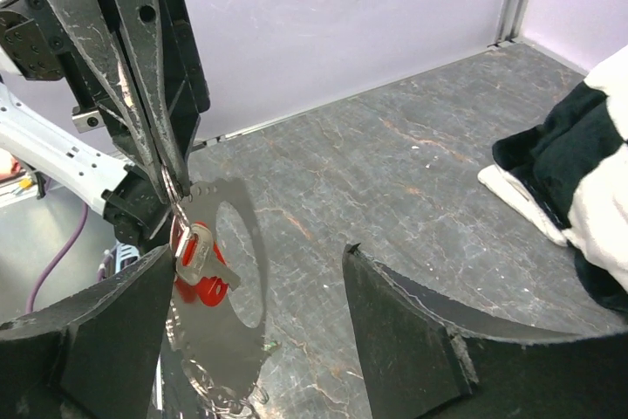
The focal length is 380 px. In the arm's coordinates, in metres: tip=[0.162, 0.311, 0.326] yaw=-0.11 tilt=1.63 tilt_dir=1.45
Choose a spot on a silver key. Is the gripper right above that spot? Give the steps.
Silver key: at (205, 266)
Spot straight below the gripper: below the image
Gap right in the image ≈ -0.028 m
Gap up in the image ≈ 0.009 m
Image right, in the arm's axes = (cos(yaw), sin(yaw)) = (cos(-0.11), sin(-0.11)) = (0.994, -0.110)
Image up, in the arm's axes = (-sin(yaw), cos(yaw)) = (0.110, 0.994)
Move = gap right × image right + gap up × image up = -0.028 × (0.994, -0.110) + 0.009 × (0.110, 0.994) = (-0.027, 0.012) m
Target = tip + move = (0.162, 0.311) + (-0.027, 0.012) = (0.135, 0.323) m
Length of the move = √((-0.027)² + 0.012²) = 0.030 m
Lined up (within 0.02 m)? 0.030 ≥ 0.02, so no
